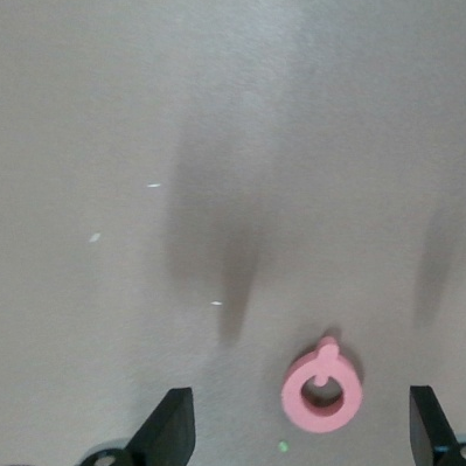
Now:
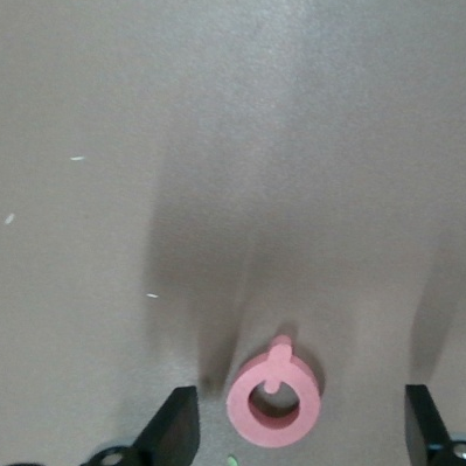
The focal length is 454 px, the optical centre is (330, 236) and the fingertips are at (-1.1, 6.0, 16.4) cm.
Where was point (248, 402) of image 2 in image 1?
[299, 394]
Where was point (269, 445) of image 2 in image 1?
[316, 431]
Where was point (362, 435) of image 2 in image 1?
[395, 421]
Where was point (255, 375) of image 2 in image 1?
[307, 370]
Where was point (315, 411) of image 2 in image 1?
[357, 401]
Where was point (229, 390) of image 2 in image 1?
[284, 384]
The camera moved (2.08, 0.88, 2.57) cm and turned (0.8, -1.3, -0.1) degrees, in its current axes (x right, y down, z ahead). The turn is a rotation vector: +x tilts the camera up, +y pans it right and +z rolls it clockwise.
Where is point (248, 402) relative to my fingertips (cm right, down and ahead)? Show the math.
In image 1: (299, 394)
Lens distortion: small
Without the rotation = (299, 394) rotated by (-0.8, 1.3, 0.1) degrees = (309, 401)
Parallax in x = 309 − 248 = 61 px
Pixels from centre = 309 − 330 = -21 px
Depth = (focal length × move right − pixels from centre × move ahead) ÷ parallax = (454 × 2.08 − (-21) × 2.57) ÷ 61 = (944.32 − (-53.97)) ÷ 61 = 998.29 ÷ 61 = 16.4 cm
Right of the camera = (x − centre x) × depth ÷ focal length = (248 − 330) × 16.4 ÷ 454 = -3.0 cm
Down from the camera = (y − centre y) × depth ÷ focal length = (402 − 236) × 16.4 ÷ 454 = 6.0 cm
Offset = (right, down, depth) − fingertips = (-3.0, 6.0, 16.4) − (-1.1, 6.0, 16.4) = (-1.9, 0.0, 0.0) cm
Between the fingers? yes
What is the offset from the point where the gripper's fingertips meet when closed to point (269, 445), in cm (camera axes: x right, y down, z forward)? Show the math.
In image 1: (316, 431)
Lens distortion: small
Without the rotation = (316, 431) rotated by (-0.8, 1.3, 0.1) degrees = (326, 438)
Parallax in x = 326 − 269 = 57 px
Pixels from centre = 326 − 330 = -4 px
Depth = (focal length × move right − pixels from centre × move ahead) ÷ parallax = (454 × 2.08 − (-4) × 2.57) ÷ 57 = (944.32 − (-10.28)) ÷ 57 = 954.6 ÷ 57 = 16.7 cm
Right of the camera = (x − centre x) × depth ÷ focal length = (269 − 330) × 16.7 ÷ 454 = -2.2 cm
Down from the camera = (y − centre y) × depth ÷ focal length = (445 − 236) × 16.7 ÷ 454 = 7.7 cm
Offset = (right, down, depth) − fingertips = (-2.2, 7.7, 16.7) − (-1.1, 6.0, 16.4) = (-1.1, 1.7, 0.3) cm
Between the fingers? maybe
